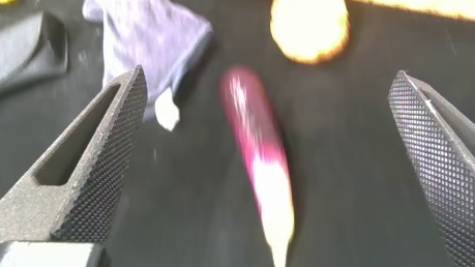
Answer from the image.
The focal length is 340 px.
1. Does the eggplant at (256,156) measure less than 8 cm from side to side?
Yes.
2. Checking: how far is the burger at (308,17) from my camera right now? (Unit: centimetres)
31.5 cm.
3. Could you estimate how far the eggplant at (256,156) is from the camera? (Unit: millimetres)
279 mm.
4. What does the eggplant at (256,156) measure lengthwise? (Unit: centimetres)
15.9 cm.
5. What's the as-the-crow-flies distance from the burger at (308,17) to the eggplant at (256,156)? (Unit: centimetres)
13.9 cm.
